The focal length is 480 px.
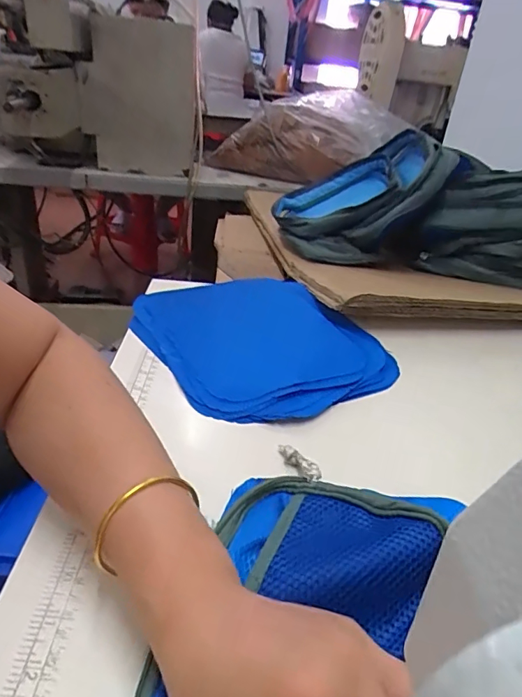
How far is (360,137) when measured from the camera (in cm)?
117.1

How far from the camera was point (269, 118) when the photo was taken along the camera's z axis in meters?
1.131

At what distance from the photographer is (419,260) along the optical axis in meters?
0.786

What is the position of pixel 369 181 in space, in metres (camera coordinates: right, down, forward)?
(0.190, -0.291, 0.841)

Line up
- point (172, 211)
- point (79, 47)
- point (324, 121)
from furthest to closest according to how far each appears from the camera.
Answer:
point (172, 211) → point (324, 121) → point (79, 47)

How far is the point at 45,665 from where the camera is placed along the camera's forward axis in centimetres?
24.3

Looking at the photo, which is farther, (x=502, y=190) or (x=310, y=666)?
(x=502, y=190)

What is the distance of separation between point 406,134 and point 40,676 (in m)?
0.864

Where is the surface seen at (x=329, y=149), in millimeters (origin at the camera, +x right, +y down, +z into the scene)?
(172, -504, 1218)

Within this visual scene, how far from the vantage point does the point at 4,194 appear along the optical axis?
1.564 m

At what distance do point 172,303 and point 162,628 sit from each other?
40.0 centimetres

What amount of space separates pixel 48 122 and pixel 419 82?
1.345m

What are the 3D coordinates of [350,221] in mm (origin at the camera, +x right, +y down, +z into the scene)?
(143, -202, 769)

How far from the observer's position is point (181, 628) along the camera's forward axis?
201mm

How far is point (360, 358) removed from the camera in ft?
1.624

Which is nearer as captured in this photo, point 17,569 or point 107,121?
point 17,569

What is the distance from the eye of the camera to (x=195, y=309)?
560 mm

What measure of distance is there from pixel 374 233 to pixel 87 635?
675 mm

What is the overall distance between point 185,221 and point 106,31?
5.097 feet

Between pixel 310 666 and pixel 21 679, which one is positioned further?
pixel 21 679

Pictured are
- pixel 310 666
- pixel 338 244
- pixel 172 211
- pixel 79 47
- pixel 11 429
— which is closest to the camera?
pixel 310 666

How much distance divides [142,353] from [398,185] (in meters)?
0.487

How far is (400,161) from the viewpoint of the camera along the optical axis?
0.855 meters
